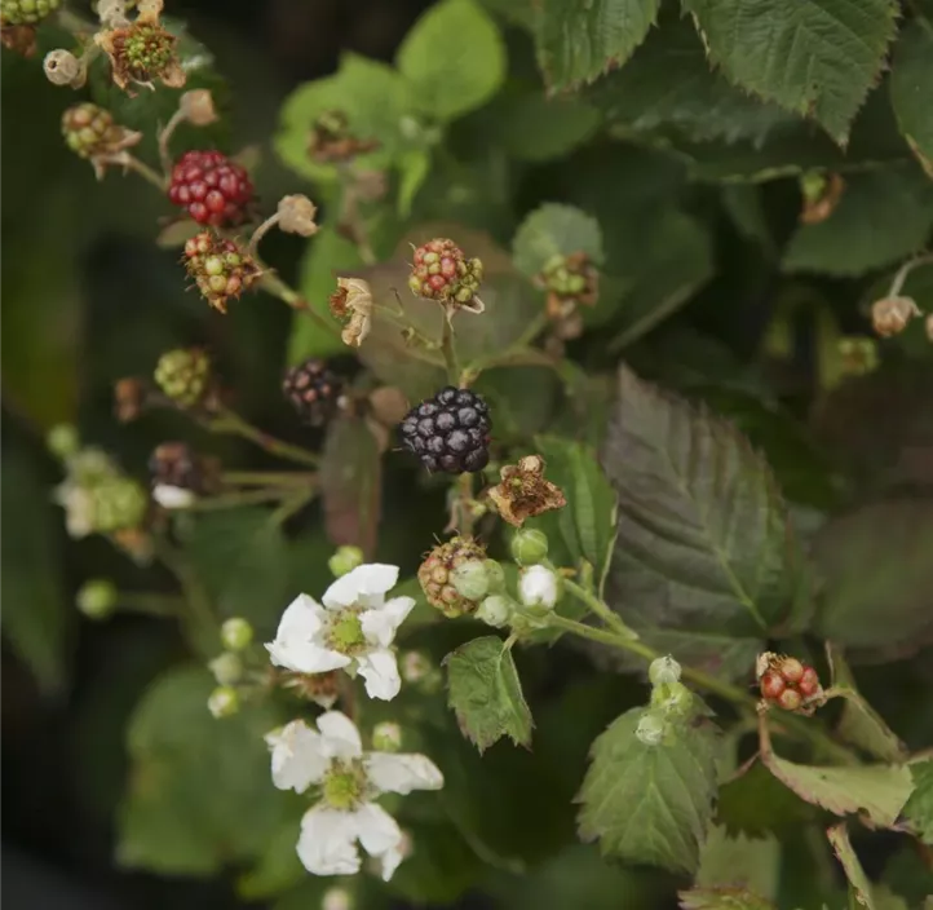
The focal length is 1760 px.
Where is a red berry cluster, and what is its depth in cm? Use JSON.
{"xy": [211, 188], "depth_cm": 33.7}
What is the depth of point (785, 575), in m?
0.37
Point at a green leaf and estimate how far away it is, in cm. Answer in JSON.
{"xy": [695, 521], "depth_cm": 37.5}
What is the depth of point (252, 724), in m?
0.46
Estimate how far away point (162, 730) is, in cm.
46.8
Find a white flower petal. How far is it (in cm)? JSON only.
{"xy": [402, 772], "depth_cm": 34.6}
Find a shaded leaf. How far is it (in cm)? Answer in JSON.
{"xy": [650, 795], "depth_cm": 34.4}
